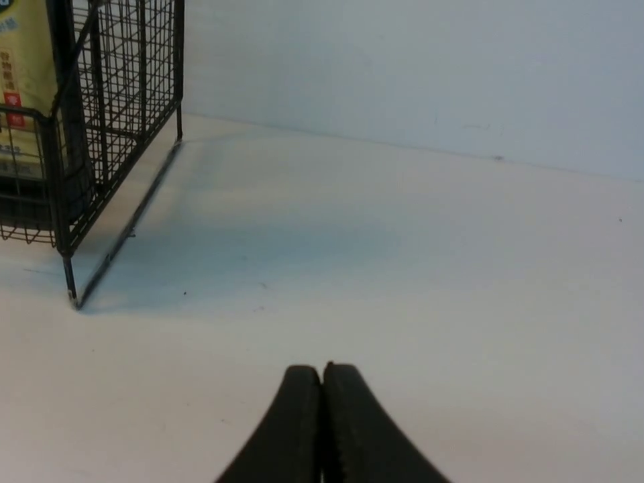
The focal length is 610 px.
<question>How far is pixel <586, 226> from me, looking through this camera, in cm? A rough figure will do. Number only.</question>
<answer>50</answer>
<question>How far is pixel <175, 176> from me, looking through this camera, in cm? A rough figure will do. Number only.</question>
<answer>49</answer>
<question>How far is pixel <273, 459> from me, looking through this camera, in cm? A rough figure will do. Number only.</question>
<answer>8</answer>
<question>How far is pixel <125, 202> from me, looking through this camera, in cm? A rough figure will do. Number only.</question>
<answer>45</answer>
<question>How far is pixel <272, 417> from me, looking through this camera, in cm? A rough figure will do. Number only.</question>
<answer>9</answer>
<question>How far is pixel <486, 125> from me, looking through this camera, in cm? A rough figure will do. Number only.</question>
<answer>56</answer>
